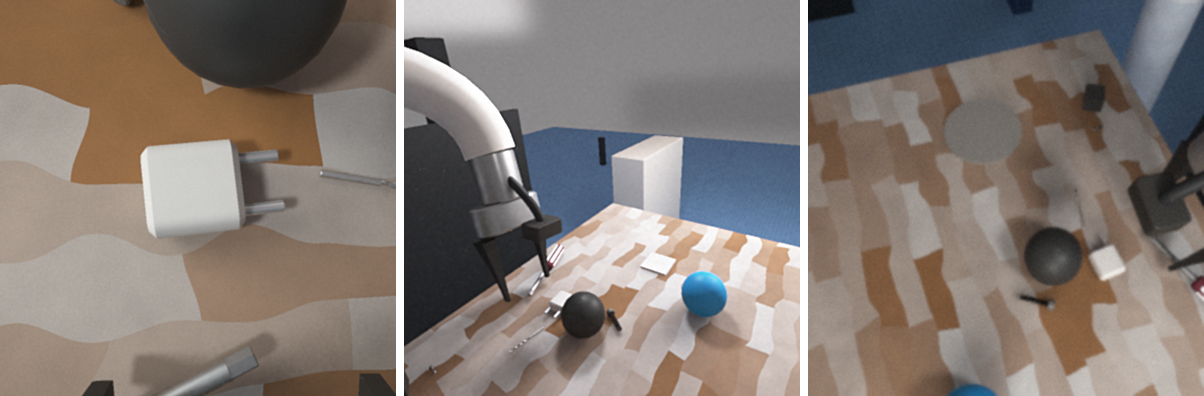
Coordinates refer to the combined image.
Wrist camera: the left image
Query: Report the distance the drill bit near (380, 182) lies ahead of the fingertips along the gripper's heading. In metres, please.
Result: Approximately 0.036 m
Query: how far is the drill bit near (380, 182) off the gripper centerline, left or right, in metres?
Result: Right 0.058 m
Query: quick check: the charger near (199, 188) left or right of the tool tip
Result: Left
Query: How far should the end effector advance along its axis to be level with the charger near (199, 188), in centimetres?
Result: Approximately 1.5 cm
